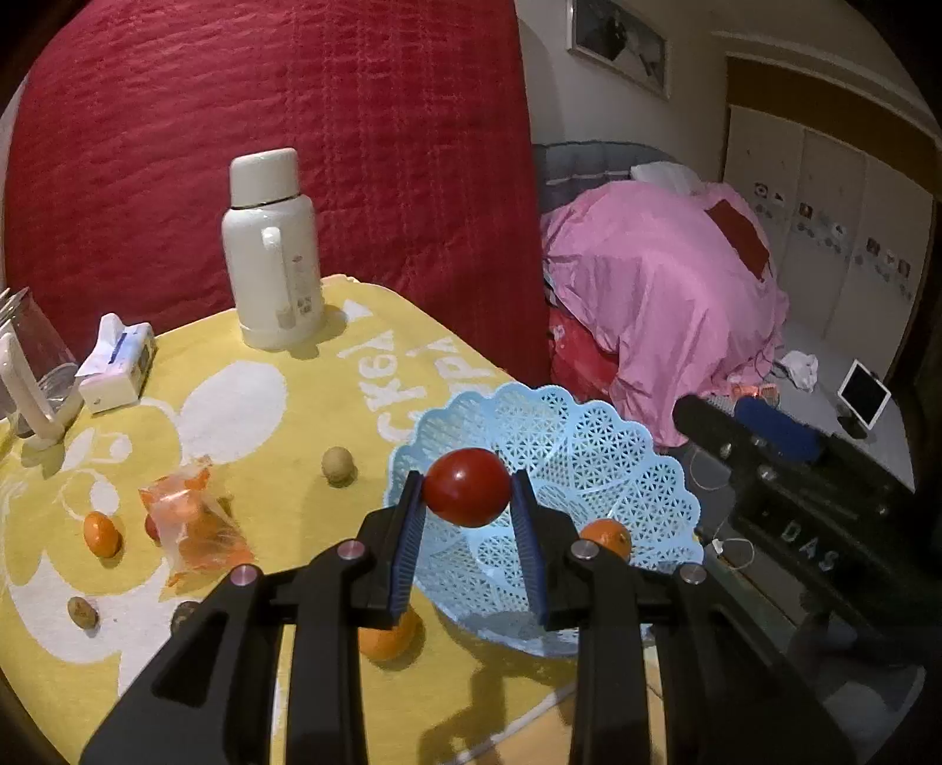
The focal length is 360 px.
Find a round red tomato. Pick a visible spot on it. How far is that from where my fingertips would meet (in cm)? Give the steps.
Where the fingertips would meet: at (467, 483), depth ≈ 13.1 cm
Round red tomato: at (465, 489), depth ≈ 11.0 cm
Ahead = object depth - fingertip depth = 11.0 - 13.1 = -2.1 cm
Right of the fingertips ≈ 0.0 cm
Down from the fingertips ≈ -0.3 cm
Straight-line distance = sqrt(ahead^2 + right^2 + down^2) = sqrt((-2.1)^2 + 0.0^2 + (-0.3)^2) = 2.1 cm
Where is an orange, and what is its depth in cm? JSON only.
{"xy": [606, 532], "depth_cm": 21.3}
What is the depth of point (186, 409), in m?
0.309
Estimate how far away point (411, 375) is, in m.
0.383
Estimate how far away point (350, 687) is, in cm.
4.3
